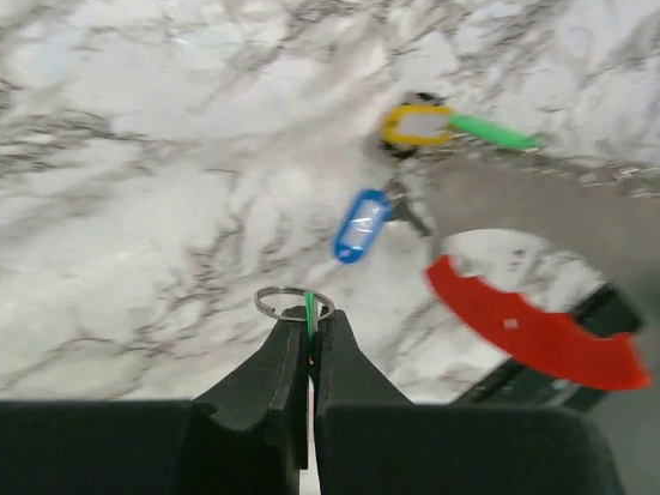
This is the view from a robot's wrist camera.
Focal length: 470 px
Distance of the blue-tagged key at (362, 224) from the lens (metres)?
about 0.284 m
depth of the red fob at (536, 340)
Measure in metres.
about 0.203 m
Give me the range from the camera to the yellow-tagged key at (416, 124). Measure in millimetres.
about 272 mm
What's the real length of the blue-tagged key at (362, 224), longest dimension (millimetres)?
about 50 mm
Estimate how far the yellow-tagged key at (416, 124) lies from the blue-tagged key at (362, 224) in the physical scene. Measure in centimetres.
about 6.6 cm
